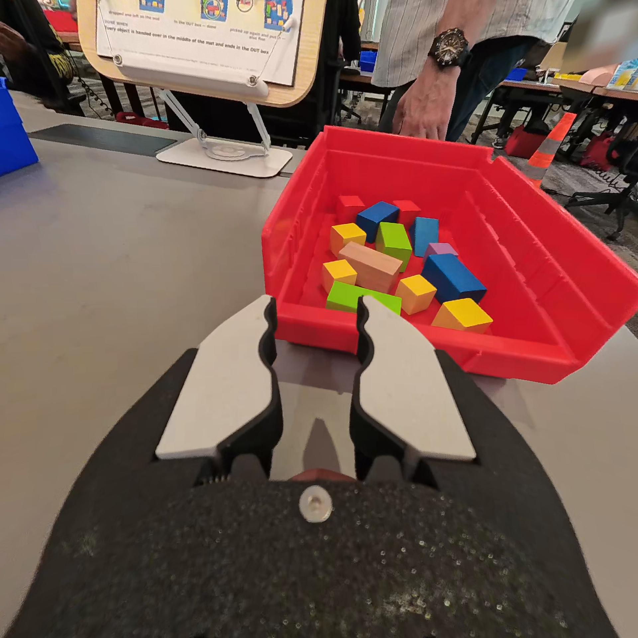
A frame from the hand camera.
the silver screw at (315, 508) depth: 2 inches.
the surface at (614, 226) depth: 85 inches.
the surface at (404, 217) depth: 14 inches.
